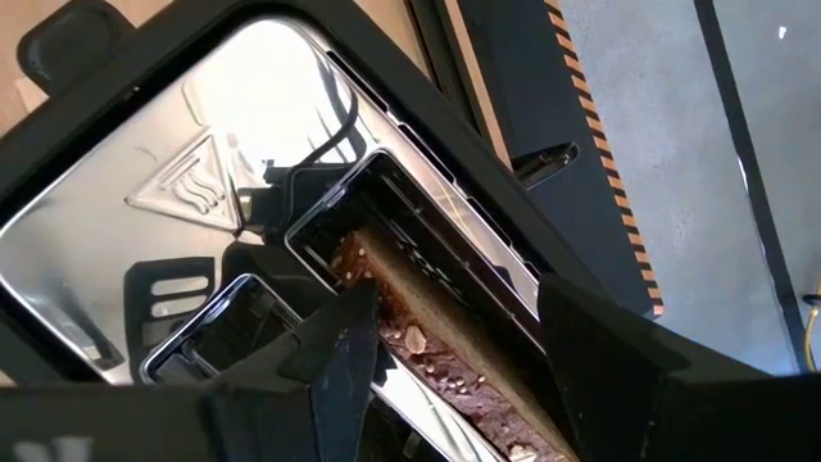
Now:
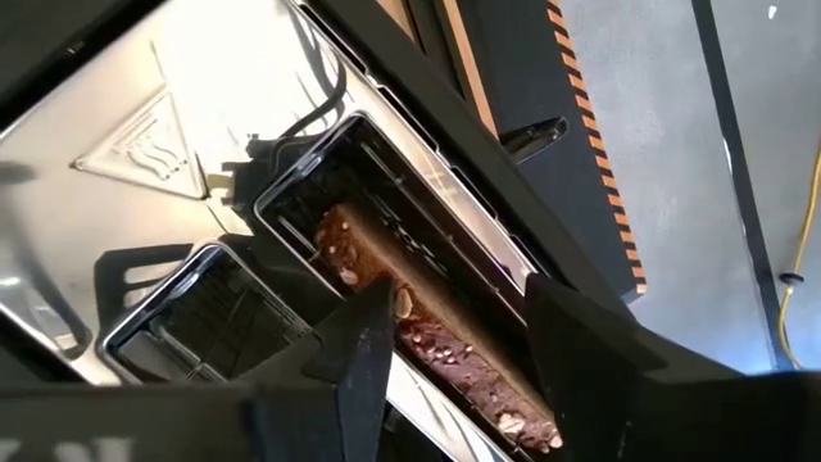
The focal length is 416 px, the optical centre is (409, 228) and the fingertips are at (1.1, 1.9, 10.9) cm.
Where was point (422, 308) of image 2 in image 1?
[435, 341]
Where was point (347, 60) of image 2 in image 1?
[368, 99]
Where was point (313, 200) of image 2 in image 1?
[336, 229]
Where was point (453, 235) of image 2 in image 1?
[469, 261]
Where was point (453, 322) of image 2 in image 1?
[466, 350]
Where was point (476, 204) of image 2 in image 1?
[488, 229]
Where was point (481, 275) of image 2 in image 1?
[496, 299]
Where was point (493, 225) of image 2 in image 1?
[503, 247]
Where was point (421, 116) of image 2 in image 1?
[438, 149]
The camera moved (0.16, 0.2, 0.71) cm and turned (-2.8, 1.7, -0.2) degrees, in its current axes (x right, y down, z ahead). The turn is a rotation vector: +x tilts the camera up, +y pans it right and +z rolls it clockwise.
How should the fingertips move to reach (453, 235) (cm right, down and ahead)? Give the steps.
Match in image 1: (469, 261)
Lens distortion: small
With the camera's turn undone = (469, 261) rotated by (2.8, -1.7, 0.2) degrees = (456, 241)
Parallax in y = 241 - 235 = 6 px, too small to triangulate
Estimated depth: about 10.7 cm
Right of the camera = (x - centre x) * depth / focal length = (453 - 409) * 10.7 / 416 = 1.1 cm
Down from the camera = (y - centre y) * depth / focal length = (235 - 228) * 10.7 / 416 = 0.2 cm
From the fingertips = (right, down, depth) - fingertips = (1.1, 0.2, 10.7) - (1.1, 1.9, 10.9) = (0.0, -1.7, -0.2) cm
Would closing now pinch that exact spot? maybe
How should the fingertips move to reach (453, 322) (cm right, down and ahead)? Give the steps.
Match in image 1: (466, 350)
Lens distortion: small
With the camera's turn undone = (466, 350) rotated by (2.8, -1.7, 0.2) degrees = (452, 328)
Parallax in y = 328 - 322 = 6 px, too small to triangulate
Estimated depth: about 10.4 cm
Right of the camera = (x - centre x) * depth / focal length = (453 - 409) * 10.4 / 416 = 1.1 cm
Down from the camera = (y - centre y) * depth / focal length = (322 - 228) * 10.4 / 416 = 2.4 cm
From the fingertips = (right, down, depth) - fingertips = (1.1, 2.4, 10.4) - (1.1, 1.9, 10.9) = (0.0, 0.5, -0.5) cm
Would closing now pinch that exact spot? yes
